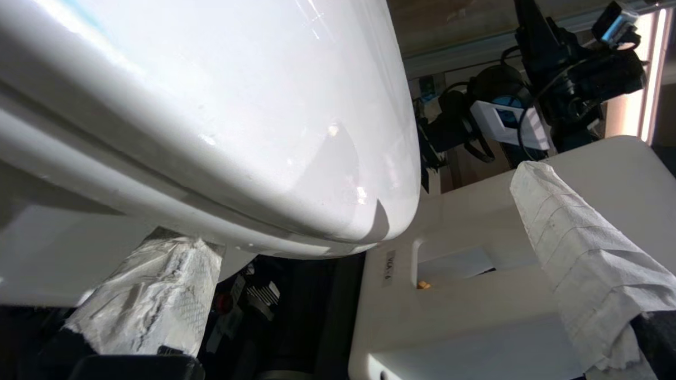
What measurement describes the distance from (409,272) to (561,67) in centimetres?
33.8

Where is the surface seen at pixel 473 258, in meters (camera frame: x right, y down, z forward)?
(0.130, 0.066, 0.345)

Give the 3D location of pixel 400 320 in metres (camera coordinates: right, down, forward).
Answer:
(0.055, 0.115, 0.317)

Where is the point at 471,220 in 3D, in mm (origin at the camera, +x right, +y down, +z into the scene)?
(139, 32, 375)

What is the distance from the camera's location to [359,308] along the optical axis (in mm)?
348

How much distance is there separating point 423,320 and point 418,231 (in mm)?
111

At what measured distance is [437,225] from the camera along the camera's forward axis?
15.38 inches

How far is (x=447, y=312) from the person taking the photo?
302 mm

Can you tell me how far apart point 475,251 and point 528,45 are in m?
0.294

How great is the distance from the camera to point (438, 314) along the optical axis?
0.996 feet

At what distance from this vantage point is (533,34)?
457mm

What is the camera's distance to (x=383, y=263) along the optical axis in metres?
0.379

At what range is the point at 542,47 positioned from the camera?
457mm

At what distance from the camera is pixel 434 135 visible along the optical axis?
52.7cm

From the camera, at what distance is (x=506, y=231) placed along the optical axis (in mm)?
344
